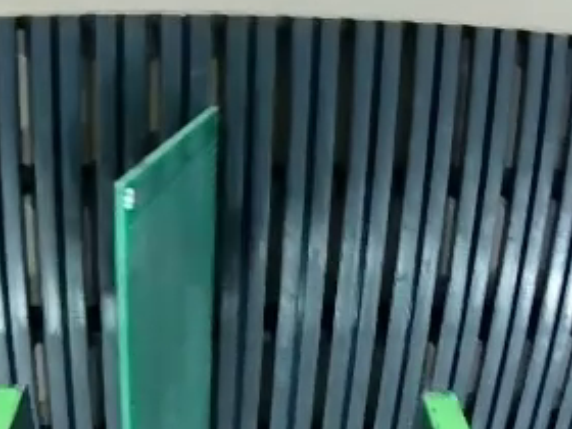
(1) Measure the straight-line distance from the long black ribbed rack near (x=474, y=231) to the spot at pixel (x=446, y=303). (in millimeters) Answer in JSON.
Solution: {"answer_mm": 22}
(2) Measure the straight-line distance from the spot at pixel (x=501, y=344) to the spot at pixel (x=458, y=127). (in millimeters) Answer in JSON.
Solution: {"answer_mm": 67}
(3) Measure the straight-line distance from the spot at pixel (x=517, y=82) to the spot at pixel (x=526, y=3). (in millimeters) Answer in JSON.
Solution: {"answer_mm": 31}
